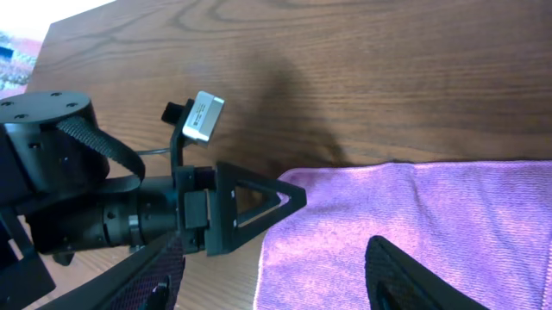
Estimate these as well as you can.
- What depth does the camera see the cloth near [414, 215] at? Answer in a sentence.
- The camera is 248 millimetres from the cloth near [414, 215].
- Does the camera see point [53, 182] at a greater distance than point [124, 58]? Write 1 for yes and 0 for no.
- 0
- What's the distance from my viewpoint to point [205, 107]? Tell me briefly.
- Close to 232 millimetres.
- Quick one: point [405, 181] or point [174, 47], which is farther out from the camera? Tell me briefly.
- Probably point [174, 47].
